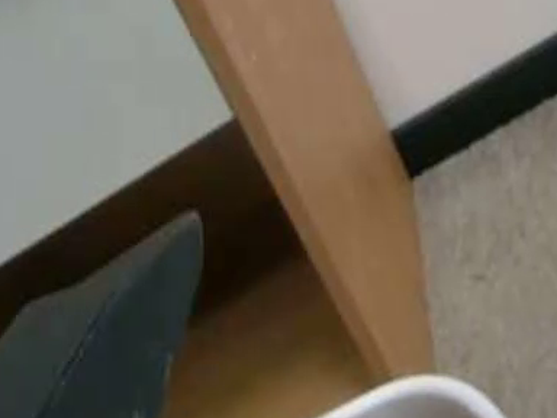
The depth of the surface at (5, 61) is 0.44 m.
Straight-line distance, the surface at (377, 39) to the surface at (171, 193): 0.27 m.
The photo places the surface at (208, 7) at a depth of 0.42 m.
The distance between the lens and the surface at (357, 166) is 0.62 m.
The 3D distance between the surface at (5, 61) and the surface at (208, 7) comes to 0.12 m.
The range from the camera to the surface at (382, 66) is 0.80 m.
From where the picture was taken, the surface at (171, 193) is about 0.84 m away.
